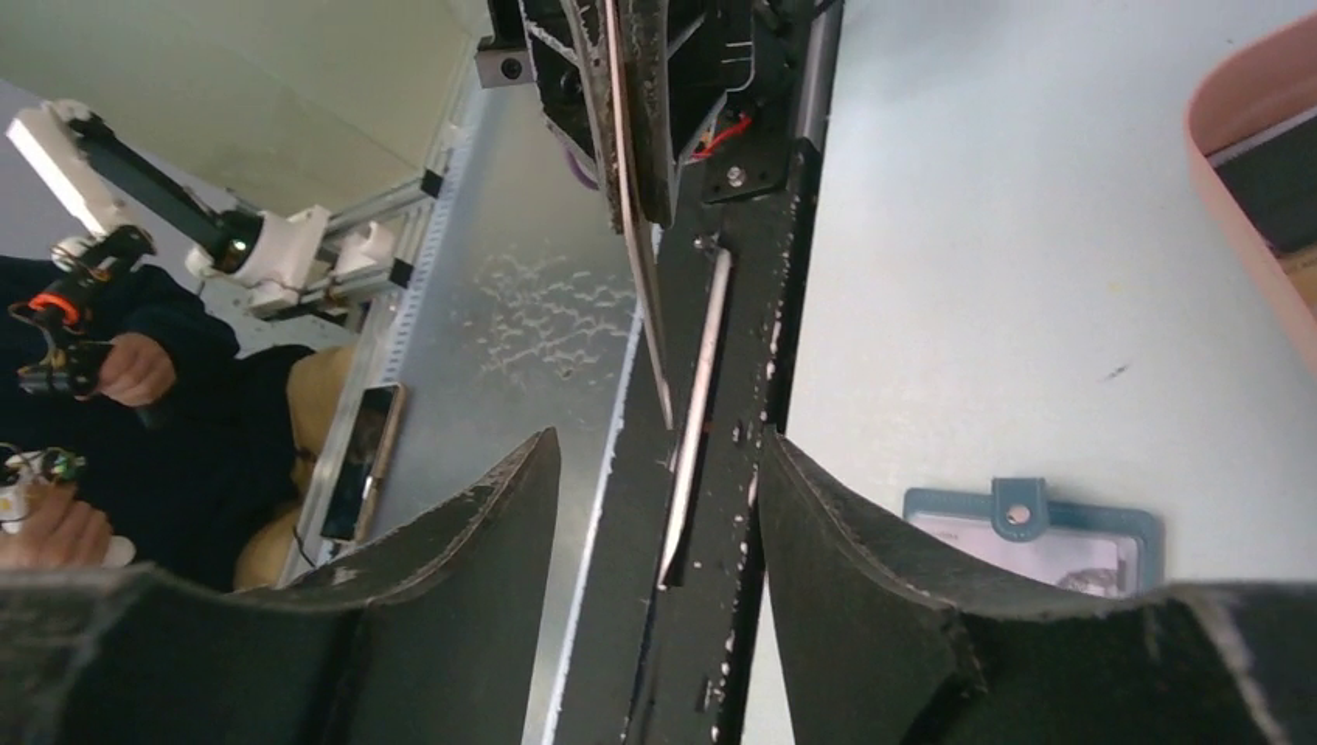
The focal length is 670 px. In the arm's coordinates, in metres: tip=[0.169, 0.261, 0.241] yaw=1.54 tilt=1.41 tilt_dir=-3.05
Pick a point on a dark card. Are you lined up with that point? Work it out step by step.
Dark card: at (1278, 177)
Going straight down, the gripper lands at: (952, 589)
Gap right in the image ≈ 0.169 m
Gap up in the image ≈ 0.148 m
Image right, in the arm's axes = (cos(yaw), sin(yaw)) = (cos(1.54), sin(1.54)) = (0.031, 1.000)
Image up, in the arm's axes = (-sin(yaw), cos(yaw)) = (-1.000, 0.031)
Move = gap right × image right + gap up × image up = 0.169 × (0.031, 1.000) + 0.148 × (-1.000, 0.031) = (-0.143, 0.174) m
New position = tip + move = (0.169, 0.261) + (-0.143, 0.174) = (0.026, 0.435) m
Length of the move = √((-0.143)² + 0.174²) = 0.225 m
Lined up (within 0.02 m)? 0.225 ≥ 0.02, so no
